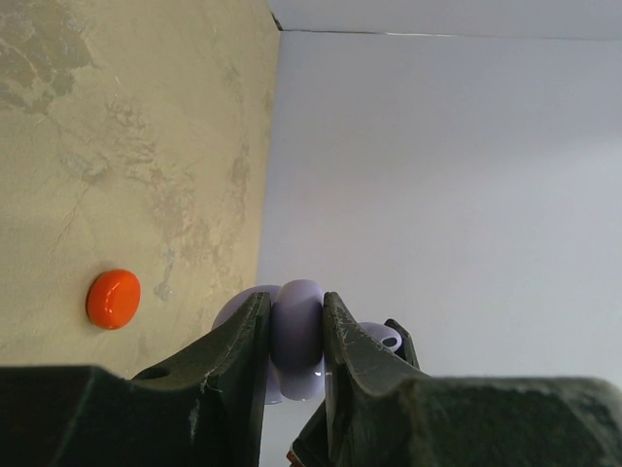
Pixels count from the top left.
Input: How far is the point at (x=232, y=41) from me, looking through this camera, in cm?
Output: 51.8 centimeters
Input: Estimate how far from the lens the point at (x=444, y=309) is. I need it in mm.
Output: 739 millimeters
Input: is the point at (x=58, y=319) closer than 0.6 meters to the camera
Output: yes
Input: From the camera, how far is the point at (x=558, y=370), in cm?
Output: 71.7 centimeters
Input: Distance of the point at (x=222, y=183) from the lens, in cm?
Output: 53.4 centimeters
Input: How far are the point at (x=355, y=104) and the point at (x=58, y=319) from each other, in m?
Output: 0.647 meters
